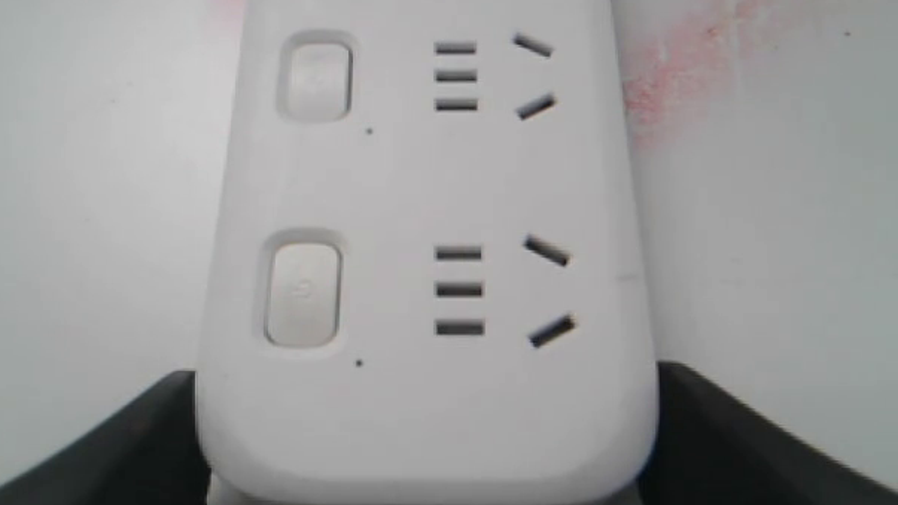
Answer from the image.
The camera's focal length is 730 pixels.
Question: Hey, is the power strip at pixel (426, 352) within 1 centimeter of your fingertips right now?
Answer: No

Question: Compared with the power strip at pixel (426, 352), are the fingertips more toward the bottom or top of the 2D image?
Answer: Bottom

